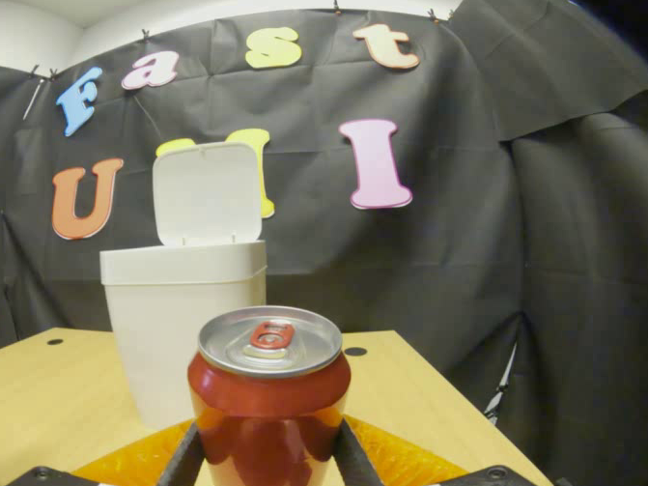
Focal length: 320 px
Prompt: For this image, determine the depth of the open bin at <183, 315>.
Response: about 31.4 centimeters

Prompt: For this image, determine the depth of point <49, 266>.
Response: about 74.5 centimeters

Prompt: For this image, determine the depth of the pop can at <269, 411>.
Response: about 8.3 centimeters

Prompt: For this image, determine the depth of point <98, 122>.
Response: about 82.4 centimeters

